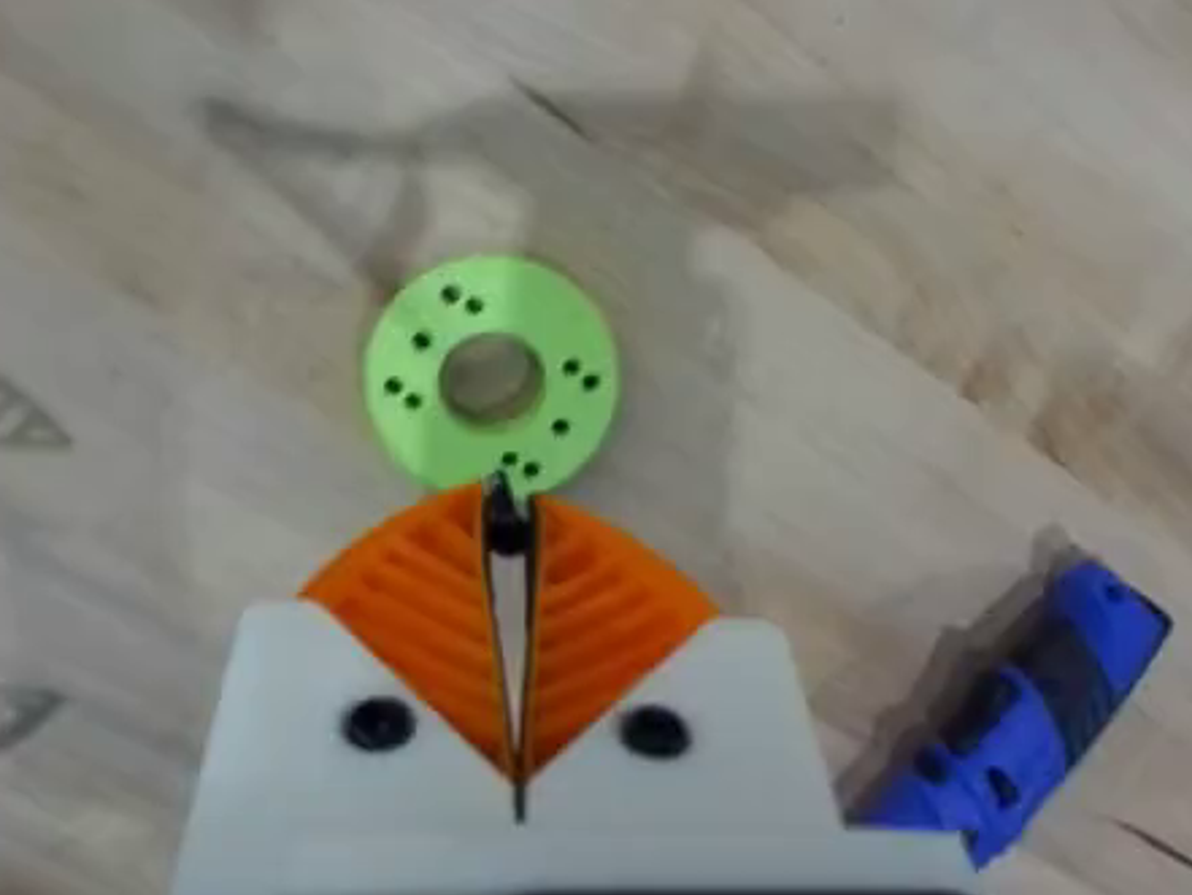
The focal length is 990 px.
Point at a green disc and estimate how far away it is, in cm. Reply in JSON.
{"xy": [485, 296], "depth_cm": 33.5}
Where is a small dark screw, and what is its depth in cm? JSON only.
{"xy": [382, 717], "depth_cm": 14.1}
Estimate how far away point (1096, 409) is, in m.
0.37
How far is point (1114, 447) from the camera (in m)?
0.38
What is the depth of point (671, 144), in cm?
34.0
